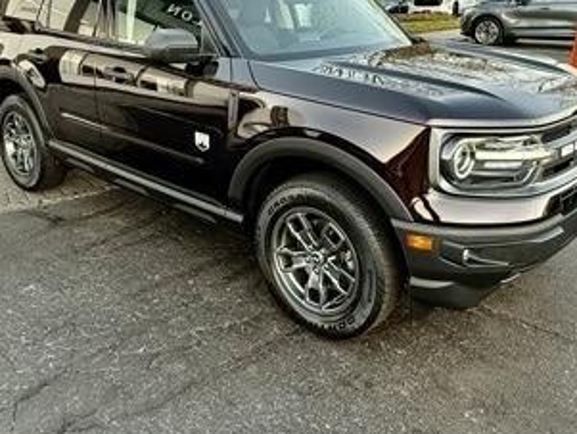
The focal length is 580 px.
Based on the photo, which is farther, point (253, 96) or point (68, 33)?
point (68, 33)

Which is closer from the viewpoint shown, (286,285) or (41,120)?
(286,285)

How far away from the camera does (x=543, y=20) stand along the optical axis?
44.1 feet

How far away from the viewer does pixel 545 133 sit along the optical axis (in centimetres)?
253

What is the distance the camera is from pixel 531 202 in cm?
252

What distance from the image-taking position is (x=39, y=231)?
428cm

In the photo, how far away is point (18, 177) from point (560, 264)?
4.23 metres

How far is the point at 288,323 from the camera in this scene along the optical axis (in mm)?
3172

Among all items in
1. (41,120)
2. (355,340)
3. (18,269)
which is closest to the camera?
(355,340)

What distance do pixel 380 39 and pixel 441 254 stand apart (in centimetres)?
169

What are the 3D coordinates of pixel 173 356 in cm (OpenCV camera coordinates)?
(-54, 64, 293)

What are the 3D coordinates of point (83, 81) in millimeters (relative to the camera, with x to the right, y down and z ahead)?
(-1390, -926, 3910)

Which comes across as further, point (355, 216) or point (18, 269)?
point (18, 269)

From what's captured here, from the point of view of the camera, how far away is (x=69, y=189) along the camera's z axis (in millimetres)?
5015

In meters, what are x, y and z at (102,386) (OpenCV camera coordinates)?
(-0.81, 0.72, 2.72)

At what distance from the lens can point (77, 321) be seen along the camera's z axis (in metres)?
3.21

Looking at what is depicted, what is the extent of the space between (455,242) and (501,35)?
1335 centimetres

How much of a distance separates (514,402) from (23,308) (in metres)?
2.52

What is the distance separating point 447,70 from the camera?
292 cm

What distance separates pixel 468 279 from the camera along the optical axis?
2.53 metres

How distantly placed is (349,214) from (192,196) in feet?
3.69

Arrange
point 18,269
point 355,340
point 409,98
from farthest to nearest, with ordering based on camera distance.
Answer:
1. point 18,269
2. point 355,340
3. point 409,98

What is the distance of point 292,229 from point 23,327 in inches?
57.7
